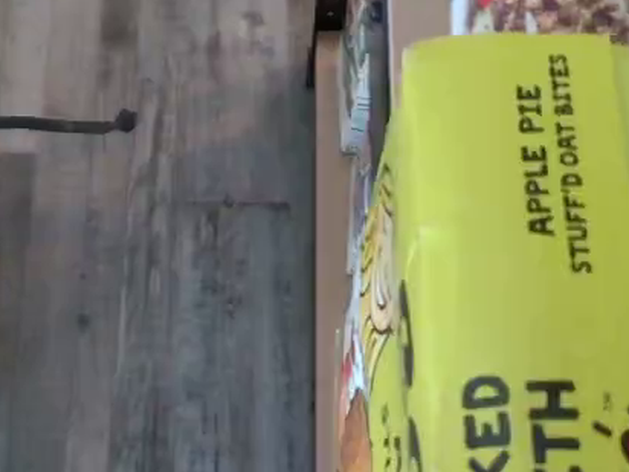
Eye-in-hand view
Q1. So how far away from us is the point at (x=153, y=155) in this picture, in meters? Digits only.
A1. 1.185

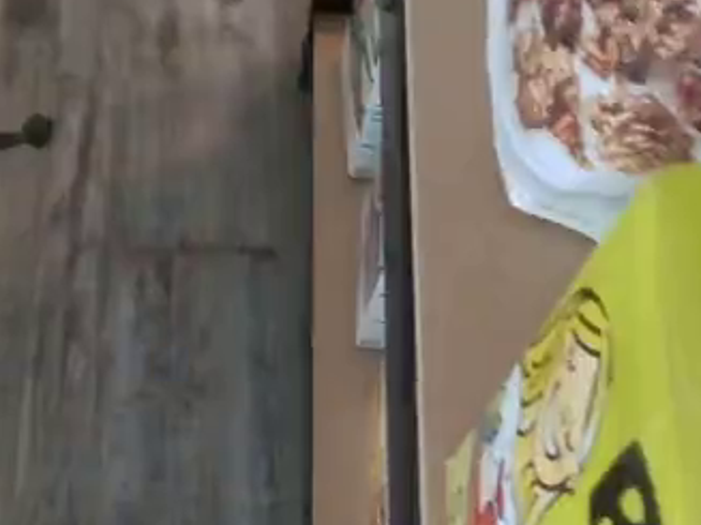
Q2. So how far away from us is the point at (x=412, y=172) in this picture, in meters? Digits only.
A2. 0.369

